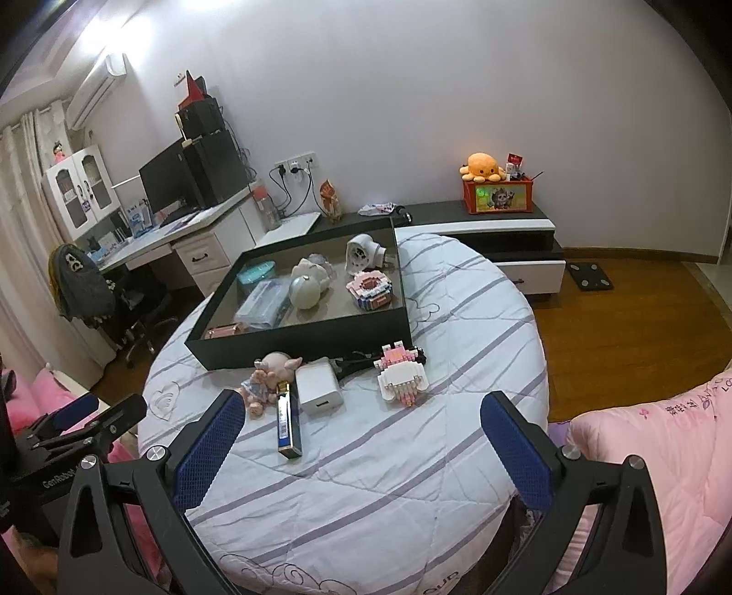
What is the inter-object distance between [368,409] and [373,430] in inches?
0.90

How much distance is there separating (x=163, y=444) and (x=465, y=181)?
1365 mm

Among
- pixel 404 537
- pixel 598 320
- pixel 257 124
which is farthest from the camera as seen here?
pixel 257 124

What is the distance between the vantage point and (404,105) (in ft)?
3.561

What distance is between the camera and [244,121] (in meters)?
1.208

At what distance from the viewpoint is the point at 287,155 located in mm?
1343

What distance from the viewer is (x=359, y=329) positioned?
283 millimetres

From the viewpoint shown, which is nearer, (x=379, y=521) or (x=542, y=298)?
(x=379, y=521)

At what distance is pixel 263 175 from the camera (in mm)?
1433

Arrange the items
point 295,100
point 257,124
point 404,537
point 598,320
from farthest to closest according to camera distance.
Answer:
point 257,124, point 295,100, point 598,320, point 404,537

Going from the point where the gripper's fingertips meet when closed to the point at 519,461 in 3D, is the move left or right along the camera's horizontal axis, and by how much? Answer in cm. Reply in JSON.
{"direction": "right", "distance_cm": 5.0}

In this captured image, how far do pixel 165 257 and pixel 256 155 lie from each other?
1335mm

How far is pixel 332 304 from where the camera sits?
0.389 metres

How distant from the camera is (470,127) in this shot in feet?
3.602

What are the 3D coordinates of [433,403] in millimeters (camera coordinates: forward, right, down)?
(240, 66, 81)

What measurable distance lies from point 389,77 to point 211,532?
62.63 inches

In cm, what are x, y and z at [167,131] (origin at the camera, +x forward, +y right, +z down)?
(123.6, -128.1, -120.8)

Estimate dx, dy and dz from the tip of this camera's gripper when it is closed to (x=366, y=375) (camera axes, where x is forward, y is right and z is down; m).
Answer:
(0.156, 0.004, 0.026)

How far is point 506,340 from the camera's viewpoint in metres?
0.269

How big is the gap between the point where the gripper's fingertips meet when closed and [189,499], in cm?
9.0

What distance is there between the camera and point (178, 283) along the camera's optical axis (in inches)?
85.31

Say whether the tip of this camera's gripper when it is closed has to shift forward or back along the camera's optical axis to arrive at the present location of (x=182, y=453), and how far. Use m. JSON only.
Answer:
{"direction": "back", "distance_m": 0.065}

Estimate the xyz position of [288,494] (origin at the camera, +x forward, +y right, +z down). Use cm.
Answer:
(20.1, -6.2, 15.4)

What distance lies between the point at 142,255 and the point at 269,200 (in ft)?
2.720

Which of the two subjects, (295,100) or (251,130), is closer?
(295,100)

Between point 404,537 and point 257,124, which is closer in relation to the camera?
point 404,537

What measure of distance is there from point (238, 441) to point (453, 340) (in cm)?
25.2
